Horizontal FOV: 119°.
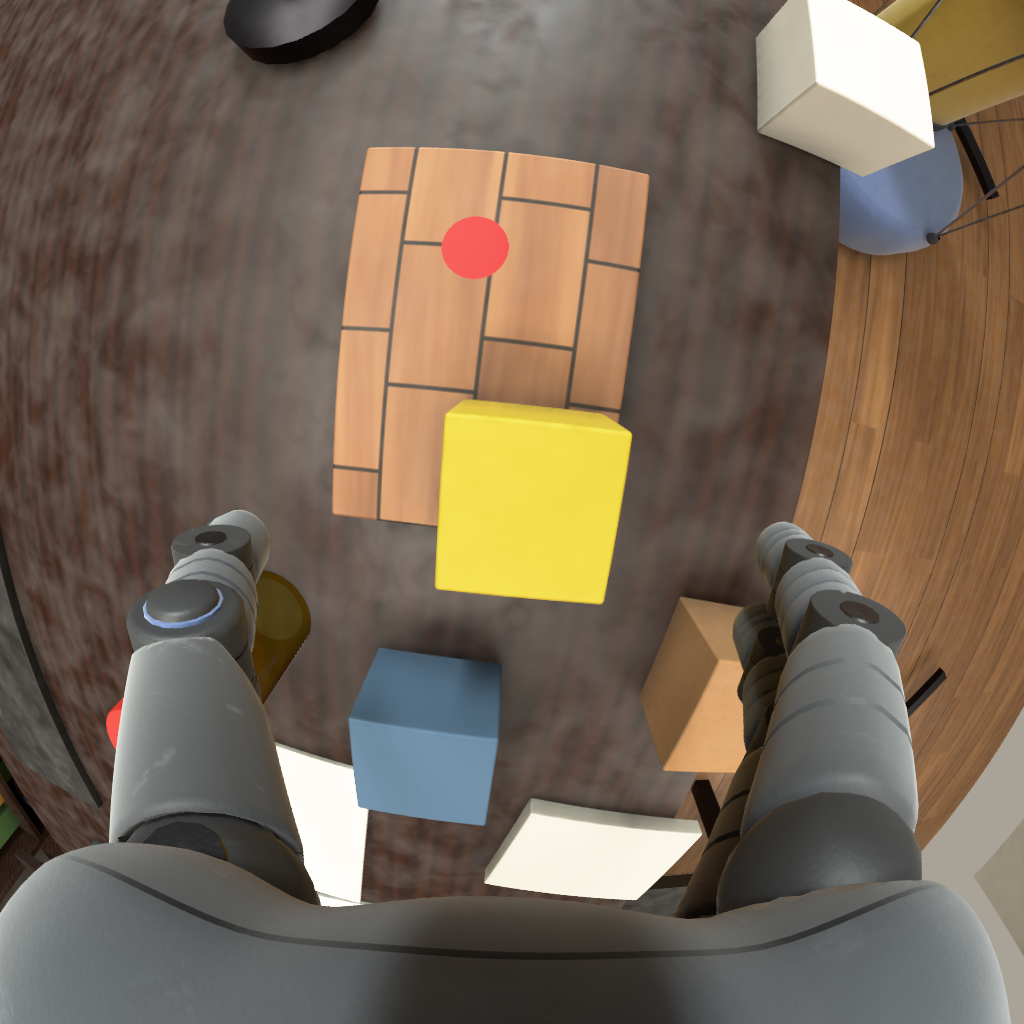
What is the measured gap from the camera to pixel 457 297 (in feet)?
0.803

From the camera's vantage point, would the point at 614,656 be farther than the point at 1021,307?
No

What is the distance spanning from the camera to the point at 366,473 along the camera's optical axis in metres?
0.275

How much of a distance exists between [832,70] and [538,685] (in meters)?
0.442

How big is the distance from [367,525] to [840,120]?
39.3cm

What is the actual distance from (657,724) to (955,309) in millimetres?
1480

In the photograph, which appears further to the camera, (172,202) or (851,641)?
(172,202)

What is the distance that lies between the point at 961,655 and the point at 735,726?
1.887 m

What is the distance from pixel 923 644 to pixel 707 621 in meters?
1.628

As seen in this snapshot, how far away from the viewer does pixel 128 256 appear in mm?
249

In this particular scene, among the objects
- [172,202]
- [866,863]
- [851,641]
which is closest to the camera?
[866,863]

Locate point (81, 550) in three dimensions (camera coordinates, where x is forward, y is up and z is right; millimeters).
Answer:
(320, -34, -384)

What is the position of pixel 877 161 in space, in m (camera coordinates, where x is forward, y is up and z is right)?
(0.199, 0.228, 0.238)

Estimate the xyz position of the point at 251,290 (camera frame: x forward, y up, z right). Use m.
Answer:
(0.263, 0.142, -0.167)

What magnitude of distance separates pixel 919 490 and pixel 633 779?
1288mm

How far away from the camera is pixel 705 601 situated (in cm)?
32.2

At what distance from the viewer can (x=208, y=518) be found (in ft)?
1.016

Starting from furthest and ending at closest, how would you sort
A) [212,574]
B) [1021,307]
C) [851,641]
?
1. [1021,307]
2. [212,574]
3. [851,641]

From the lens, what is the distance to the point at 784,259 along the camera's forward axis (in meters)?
0.253

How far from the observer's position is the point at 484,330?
25.0 centimetres

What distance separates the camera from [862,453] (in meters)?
1.037

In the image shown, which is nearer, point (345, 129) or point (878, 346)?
point (345, 129)

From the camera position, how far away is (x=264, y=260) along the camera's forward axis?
25.7cm
